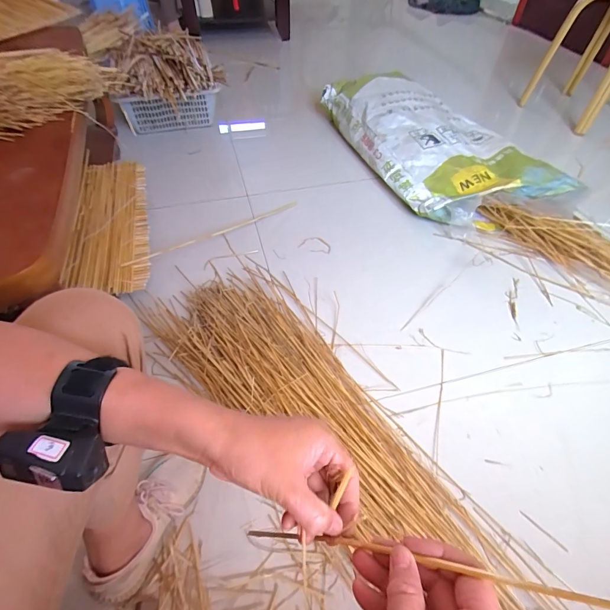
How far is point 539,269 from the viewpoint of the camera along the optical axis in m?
0.999

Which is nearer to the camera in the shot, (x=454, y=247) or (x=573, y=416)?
(x=573, y=416)

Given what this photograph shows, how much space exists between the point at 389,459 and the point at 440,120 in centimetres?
120.7

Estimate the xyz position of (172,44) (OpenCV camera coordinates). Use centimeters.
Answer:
(-49.2, -96.8, 130.6)

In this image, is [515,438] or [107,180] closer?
[515,438]

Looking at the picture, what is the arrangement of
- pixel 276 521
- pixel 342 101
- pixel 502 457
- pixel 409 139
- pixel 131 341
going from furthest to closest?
pixel 342 101
pixel 409 139
pixel 502 457
pixel 276 521
pixel 131 341

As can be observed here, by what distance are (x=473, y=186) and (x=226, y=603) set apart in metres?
1.210

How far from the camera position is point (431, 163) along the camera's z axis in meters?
1.160

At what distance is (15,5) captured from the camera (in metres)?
1.033

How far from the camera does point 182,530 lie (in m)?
0.594

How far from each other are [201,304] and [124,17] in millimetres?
1491

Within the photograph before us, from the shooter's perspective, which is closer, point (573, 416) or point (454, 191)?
point (573, 416)

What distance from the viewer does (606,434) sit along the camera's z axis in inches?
28.19

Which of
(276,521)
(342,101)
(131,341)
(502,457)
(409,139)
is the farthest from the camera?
(342,101)

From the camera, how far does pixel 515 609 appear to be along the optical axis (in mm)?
526

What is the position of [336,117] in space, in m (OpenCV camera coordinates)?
(0.131, -0.775, 1.460)

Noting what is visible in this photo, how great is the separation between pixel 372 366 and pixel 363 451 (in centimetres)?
20.5

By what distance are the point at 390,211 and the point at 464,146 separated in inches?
15.95

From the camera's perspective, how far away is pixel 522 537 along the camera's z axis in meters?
0.594

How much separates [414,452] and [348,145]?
1.196 meters

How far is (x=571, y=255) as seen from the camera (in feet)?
3.256

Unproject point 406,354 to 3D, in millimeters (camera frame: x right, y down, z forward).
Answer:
(236, 116, 820)

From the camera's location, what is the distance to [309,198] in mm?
1166
